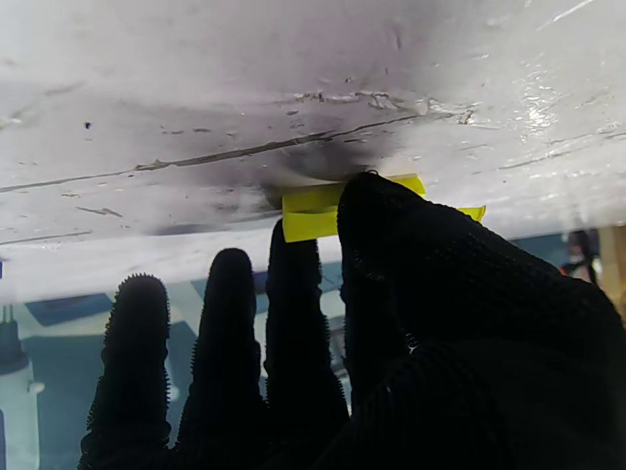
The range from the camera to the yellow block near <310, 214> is 9.5 cm.
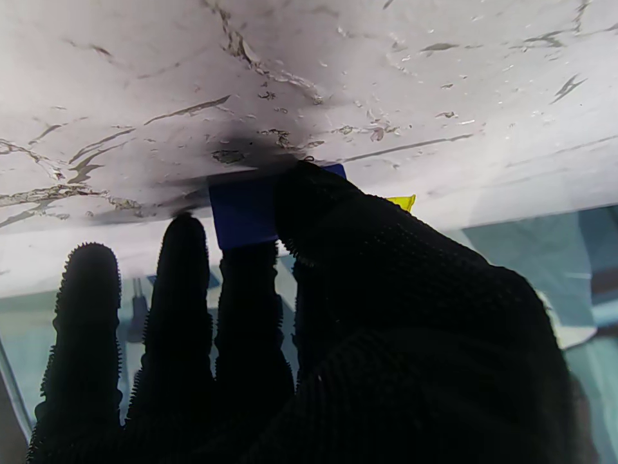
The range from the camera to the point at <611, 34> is 7.5 cm.
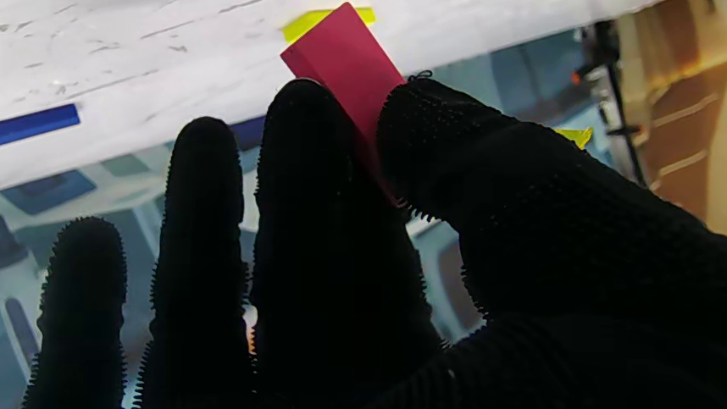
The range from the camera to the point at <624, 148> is 122.1 cm.
